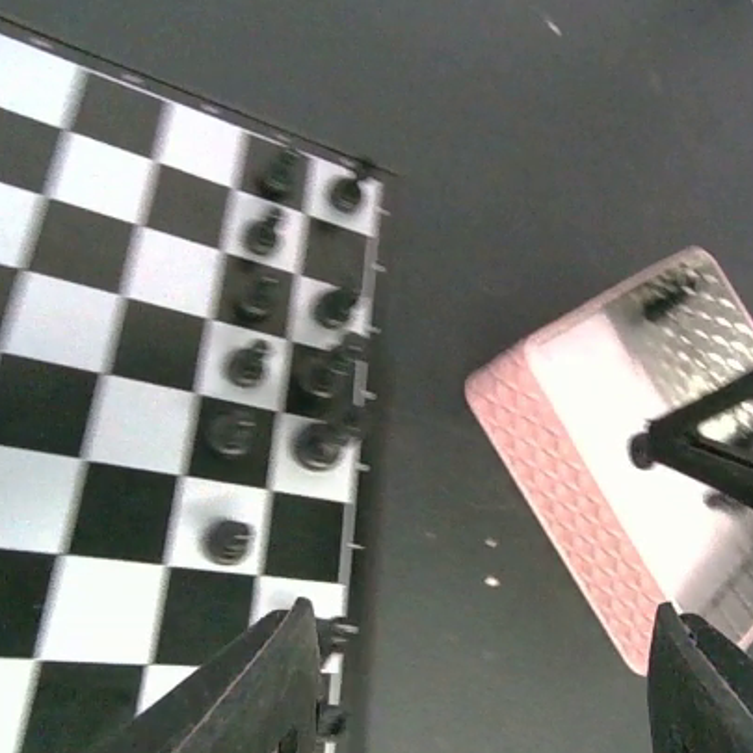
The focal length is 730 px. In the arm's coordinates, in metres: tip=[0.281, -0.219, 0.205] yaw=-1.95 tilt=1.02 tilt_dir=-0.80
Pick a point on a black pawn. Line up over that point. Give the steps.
Black pawn: pixel (229, 538)
Where the gripper would land: (181, 701)
Gap right in the image ~ 0.006 m
Gap up in the image ~ 0.052 m
Image right, in the arm's axes = (cos(yaw), sin(yaw)) = (cos(-1.95), sin(-1.95)) = (-0.370, -0.929)
Image up, in the arm's axes = (-sin(yaw), cos(yaw)) = (0.929, -0.370)
Move = gap right * image right + gap up * image up = 0.006 * (-0.370, -0.929) + 0.052 * (0.929, -0.370) = (0.046, -0.025) m
Target = tip + move = (0.281, -0.219) + (0.046, -0.025) = (0.327, -0.244) m
Distance to move = sqrt(0.046**2 + (-0.025)**2) = 0.052 m
Lined up to begin with (within 0.02 m)? 0.052 >= 0.02, so no
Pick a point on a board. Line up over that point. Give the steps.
Board: pixel (73, 199)
Where the gripper would land: (181, 701)
Gap right in the image ~ -0.069 m
Gap up in the image ~ 0.168 m
Image right, in the arm's axes = (cos(yaw), sin(yaw)) = (cos(-1.95), sin(-1.95)) = (-0.370, -0.929)
Image up, in the arm's axes = (-sin(yaw), cos(yaw)) = (0.929, -0.370)
Move = gap right * image right + gap up * image up = -0.069 * (-0.370, -0.929) + 0.168 * (0.929, -0.370) = (0.182, 0.002) m
Target = tip + move = (0.281, -0.219) + (0.182, 0.002) = (0.463, -0.217) m
Distance to move = sqrt(0.182**2 + 0.002**2) = 0.182 m
Lined up to begin with (within 0.02 m)? 0.182 >= 0.02, so no
